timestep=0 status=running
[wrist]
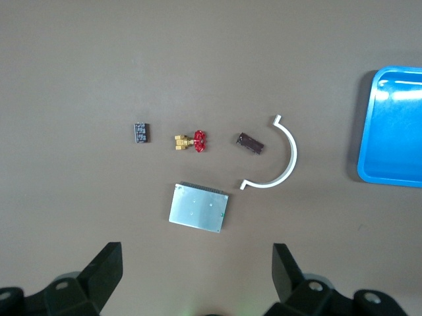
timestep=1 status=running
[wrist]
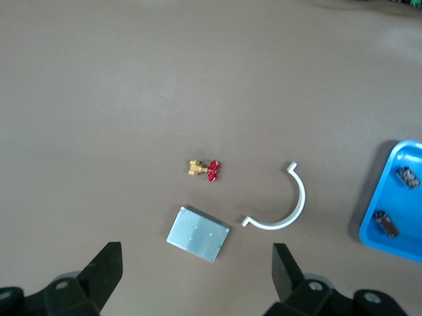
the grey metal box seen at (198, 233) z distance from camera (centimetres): 62.8
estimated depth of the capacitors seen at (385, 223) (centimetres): 59.2
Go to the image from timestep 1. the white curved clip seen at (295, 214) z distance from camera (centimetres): 61.7
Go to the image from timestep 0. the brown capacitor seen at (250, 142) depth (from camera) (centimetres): 60.5
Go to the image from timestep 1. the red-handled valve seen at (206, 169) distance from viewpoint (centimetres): 62.4
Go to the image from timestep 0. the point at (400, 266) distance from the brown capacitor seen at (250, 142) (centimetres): 50.7
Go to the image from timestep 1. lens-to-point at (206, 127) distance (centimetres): 63.5
